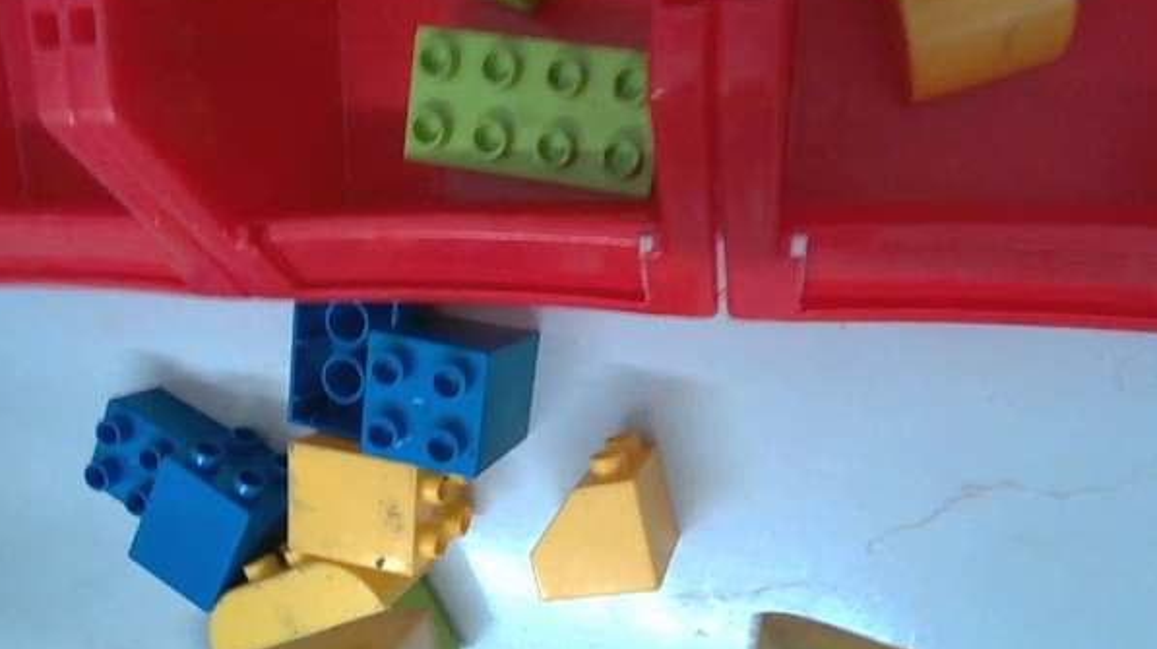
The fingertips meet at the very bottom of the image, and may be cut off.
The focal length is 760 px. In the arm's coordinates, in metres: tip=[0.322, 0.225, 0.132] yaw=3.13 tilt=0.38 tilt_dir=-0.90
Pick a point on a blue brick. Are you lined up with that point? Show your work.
Blue brick: pixel (448, 386)
Spot straight below the gripper: (701, 427)
Error right in the image ~ -0.056 m
Error up in the image ~ 0.015 m
Image right, in the arm's axes = (cos(yaw), sin(yaw)) = (cos(3.13), sin(3.13)) = (-1.000, 0.012)
Image up, in the arm's axes = (-sin(yaw), cos(yaw)) = (-0.012, -1.000)
Move = error right * image right + error up * image up = -0.056 * (-1.000, 0.012) + 0.015 * (-0.012, -1.000) = (0.056, -0.016) m
Target = tip + move = (0.322, 0.225) + (0.056, -0.016) = (0.378, 0.209) m
Distance to move = sqrt(0.056**2 + (-0.016)**2) = 0.058 m
Lined up (within 0.02 m)? 0.058 >= 0.02, so no
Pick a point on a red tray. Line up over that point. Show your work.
Red tray: pixel (216, 57)
Spot straight below the gripper: (701, 427)
Error right in the image ~ -0.101 m
Error up in the image ~ 0.090 m
Image right, in the arm's axes = (cos(yaw), sin(yaw)) = (cos(3.13), sin(3.13)) = (-1.000, 0.012)
Image up, in the arm's axes = (-sin(yaw), cos(yaw)) = (-0.012, -1.000)
Move = error right * image right + error up * image up = -0.101 * (-1.000, 0.012) + 0.090 * (-0.012, -1.000) = (0.100, -0.091) m
Target = tip + move = (0.322, 0.225) + (0.100, -0.091) = (0.422, 0.134) m
Distance to move = sqrt(0.100**2 + (-0.091)**2) = 0.135 m
Lined up before moving (within 0.02 m)? 0.135 >= 0.02, so no
